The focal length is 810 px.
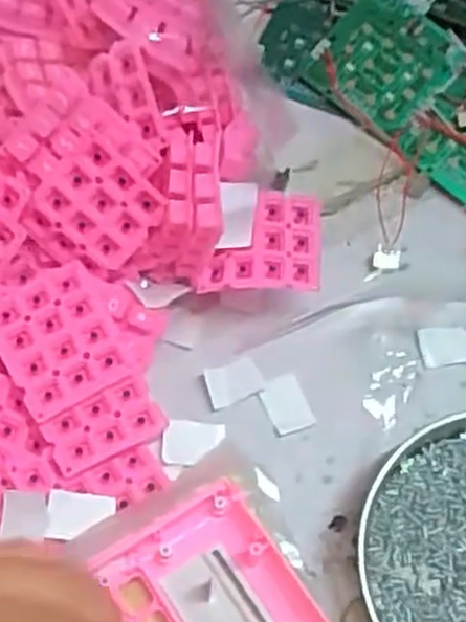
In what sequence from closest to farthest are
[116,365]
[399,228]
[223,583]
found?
[223,583]
[116,365]
[399,228]

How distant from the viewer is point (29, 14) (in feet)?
1.305

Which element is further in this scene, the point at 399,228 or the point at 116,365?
the point at 399,228

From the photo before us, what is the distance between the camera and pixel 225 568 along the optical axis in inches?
12.30

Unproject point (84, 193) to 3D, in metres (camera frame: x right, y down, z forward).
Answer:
(-0.068, -0.053, 0.370)

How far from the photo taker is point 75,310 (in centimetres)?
35.9

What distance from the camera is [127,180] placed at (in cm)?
36.9

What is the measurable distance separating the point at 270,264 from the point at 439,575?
6.20 inches

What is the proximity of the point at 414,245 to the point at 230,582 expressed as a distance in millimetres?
211

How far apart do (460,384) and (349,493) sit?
0.268ft

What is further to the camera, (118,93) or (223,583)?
(118,93)

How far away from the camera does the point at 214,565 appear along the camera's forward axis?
312 mm

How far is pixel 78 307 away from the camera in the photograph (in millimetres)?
360

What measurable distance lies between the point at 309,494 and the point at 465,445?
7.4 cm

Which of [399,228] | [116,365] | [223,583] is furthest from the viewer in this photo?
[399,228]

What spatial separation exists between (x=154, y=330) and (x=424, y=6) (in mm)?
247

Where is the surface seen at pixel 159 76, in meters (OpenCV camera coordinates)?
(-0.034, -0.107, 0.383)

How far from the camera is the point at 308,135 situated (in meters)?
0.458

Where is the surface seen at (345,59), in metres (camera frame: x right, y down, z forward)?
(0.063, -0.140, 0.469)

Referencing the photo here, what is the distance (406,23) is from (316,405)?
228 millimetres

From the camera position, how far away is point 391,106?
46.1 cm

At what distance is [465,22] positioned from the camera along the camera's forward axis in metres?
0.467

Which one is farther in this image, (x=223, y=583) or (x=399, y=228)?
(x=399, y=228)
